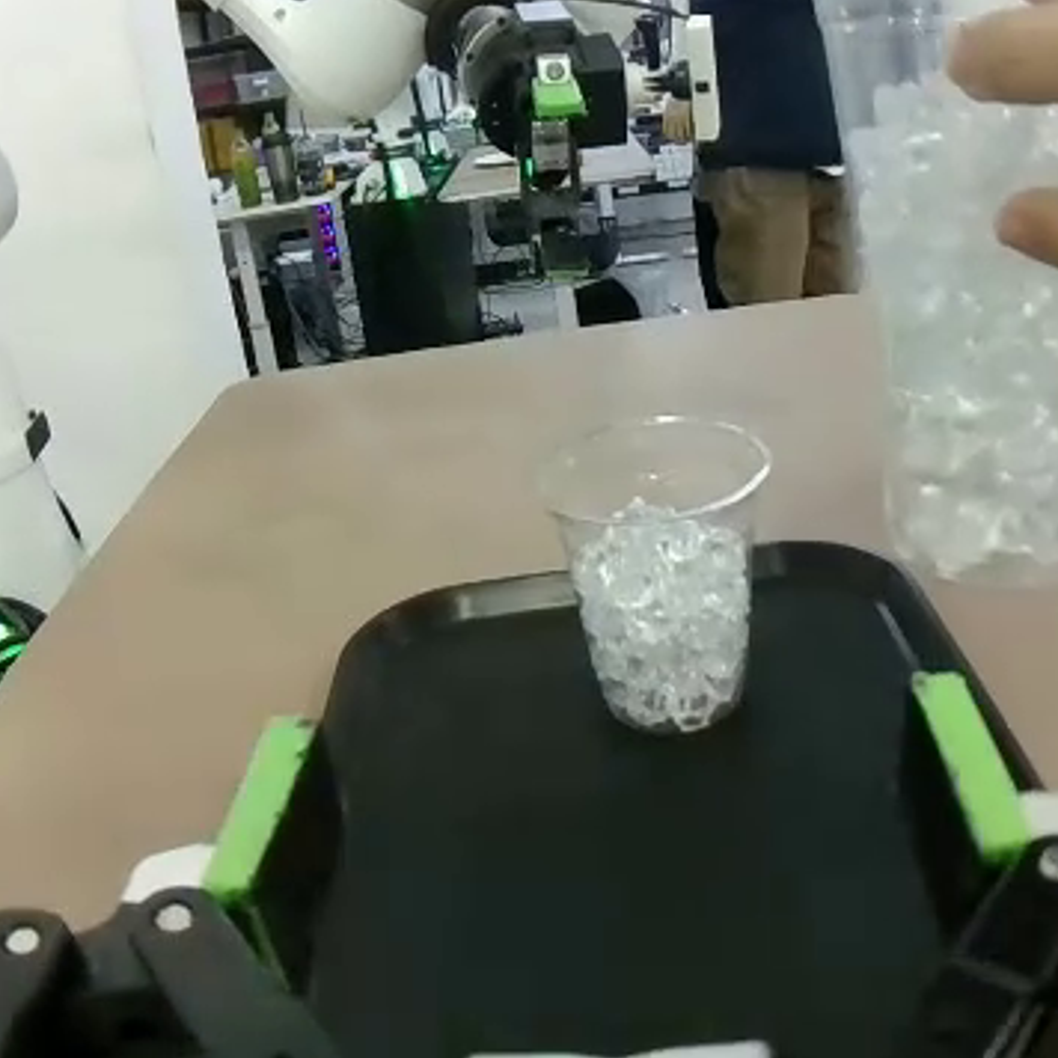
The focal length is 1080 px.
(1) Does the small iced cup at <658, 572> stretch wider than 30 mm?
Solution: yes
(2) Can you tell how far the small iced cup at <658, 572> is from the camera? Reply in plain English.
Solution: Roughly 379 mm from the viewpoint.
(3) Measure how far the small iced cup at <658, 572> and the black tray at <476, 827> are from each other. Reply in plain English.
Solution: They're about 112 mm apart.
